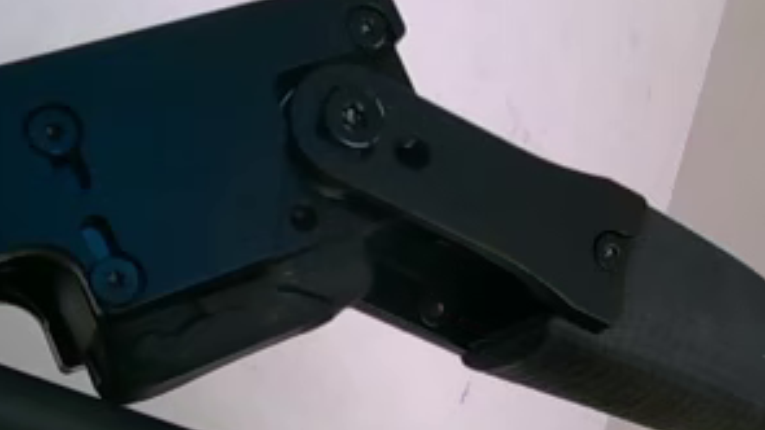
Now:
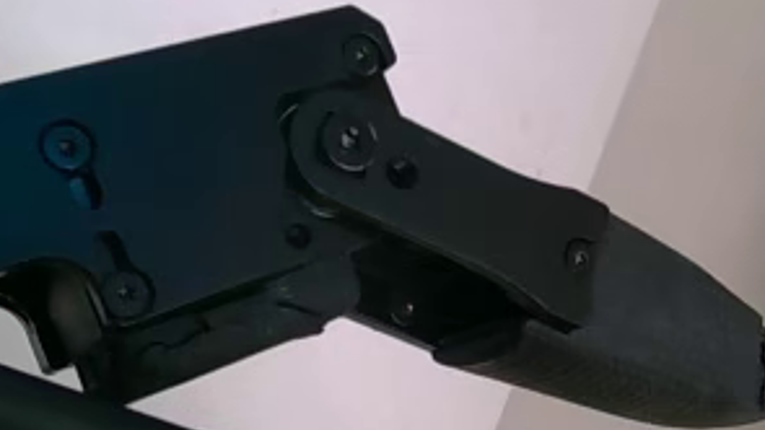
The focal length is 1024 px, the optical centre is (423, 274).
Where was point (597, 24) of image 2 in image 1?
out of view
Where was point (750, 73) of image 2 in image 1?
out of view
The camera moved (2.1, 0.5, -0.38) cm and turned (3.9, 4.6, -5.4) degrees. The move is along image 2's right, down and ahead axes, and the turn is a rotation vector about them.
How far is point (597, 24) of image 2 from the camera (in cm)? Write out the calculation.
In image 1: out of view, so can't triangulate
Depth by eye ≈ 62.9 cm
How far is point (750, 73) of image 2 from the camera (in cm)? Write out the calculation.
In image 1: out of view, so can't triangulate
Depth by eye ≈ 79.8 cm
